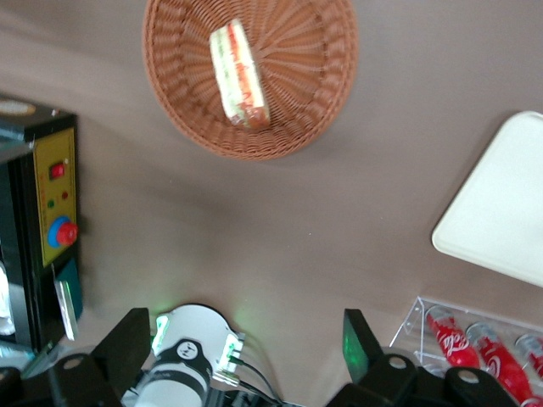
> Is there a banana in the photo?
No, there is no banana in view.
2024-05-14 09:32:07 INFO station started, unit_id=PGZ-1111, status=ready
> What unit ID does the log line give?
The unit ID is PGZ-1111.
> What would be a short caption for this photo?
Robot gripper above a wrapped sandwich and drinks
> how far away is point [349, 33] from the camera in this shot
approx. 43.8 cm
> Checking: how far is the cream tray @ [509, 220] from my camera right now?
approx. 57.6 cm
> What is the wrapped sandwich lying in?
A round wicker basket
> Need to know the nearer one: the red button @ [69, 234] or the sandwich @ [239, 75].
the sandwich
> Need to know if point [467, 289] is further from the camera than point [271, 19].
yes
